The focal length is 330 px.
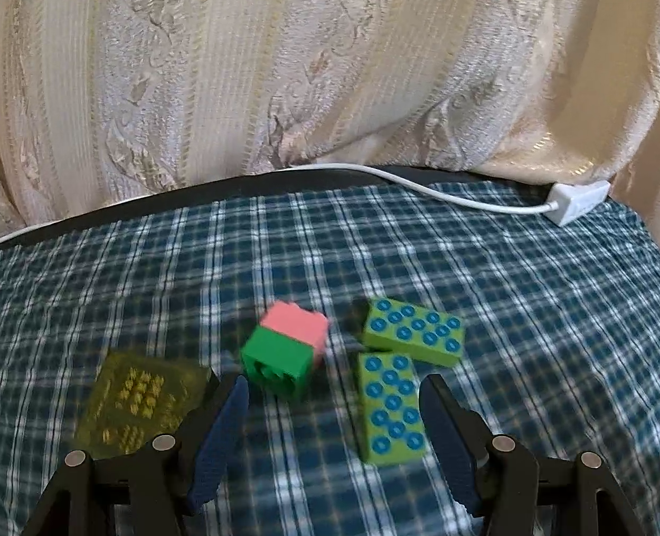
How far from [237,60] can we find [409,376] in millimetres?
288

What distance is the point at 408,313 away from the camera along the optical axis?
7.67 inches

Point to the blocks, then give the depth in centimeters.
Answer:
[391,413], 14.8 centimeters

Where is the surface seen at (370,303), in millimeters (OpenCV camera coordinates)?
(28, 24, 220)

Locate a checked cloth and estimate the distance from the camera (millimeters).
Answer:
[516, 273], 249 millimeters

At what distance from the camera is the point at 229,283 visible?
227 mm

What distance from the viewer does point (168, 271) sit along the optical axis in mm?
236

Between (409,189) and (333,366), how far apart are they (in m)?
0.225

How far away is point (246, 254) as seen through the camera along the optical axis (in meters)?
0.251

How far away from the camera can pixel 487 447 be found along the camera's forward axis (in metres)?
0.070

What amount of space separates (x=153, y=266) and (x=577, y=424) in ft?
1.101

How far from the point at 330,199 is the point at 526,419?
25.3 centimetres

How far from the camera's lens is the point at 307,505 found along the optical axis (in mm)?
124

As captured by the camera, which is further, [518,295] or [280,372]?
[518,295]

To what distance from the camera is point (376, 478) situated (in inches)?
5.34

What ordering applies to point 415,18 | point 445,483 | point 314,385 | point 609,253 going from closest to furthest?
point 445,483 < point 314,385 < point 415,18 < point 609,253

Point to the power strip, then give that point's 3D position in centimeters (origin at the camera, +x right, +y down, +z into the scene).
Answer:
[577,202], at (29.0, -8.4, 29.8)

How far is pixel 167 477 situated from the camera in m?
0.058

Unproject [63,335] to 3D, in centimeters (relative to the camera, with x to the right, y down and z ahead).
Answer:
(-20.4, 4.7, 18.3)

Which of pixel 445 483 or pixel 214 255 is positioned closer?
pixel 445 483
